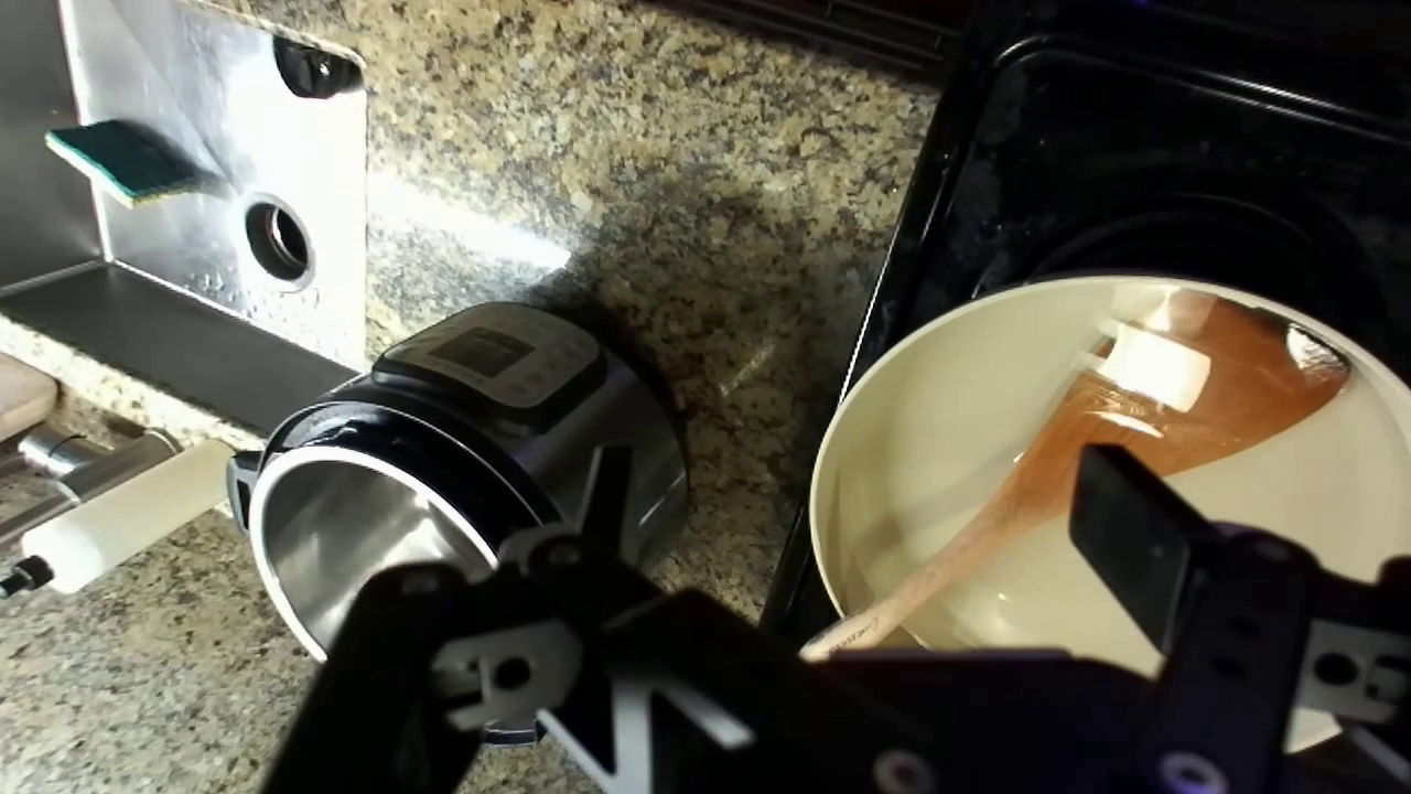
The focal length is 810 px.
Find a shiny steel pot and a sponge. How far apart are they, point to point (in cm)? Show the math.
Shiny steel pot: pixel (433, 461), depth ≈ 43.2 cm
Sponge: pixel (129, 163), depth ≈ 87.6 cm
Difference in the image plane ≈ 56.1 cm
Depth difference = 87.6 - 43.2 = 44.4 cm
Straight-line distance = √(difference in the image plane² + depth difference²) = √(56.1² + 44.4²) = 71.5 cm
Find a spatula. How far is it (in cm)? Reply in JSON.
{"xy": [1207, 376], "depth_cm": 38.4}
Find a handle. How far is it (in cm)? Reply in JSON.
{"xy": [243, 470], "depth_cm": 50.4}
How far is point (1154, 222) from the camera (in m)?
0.380
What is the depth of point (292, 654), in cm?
74.6
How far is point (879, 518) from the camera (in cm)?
48.4
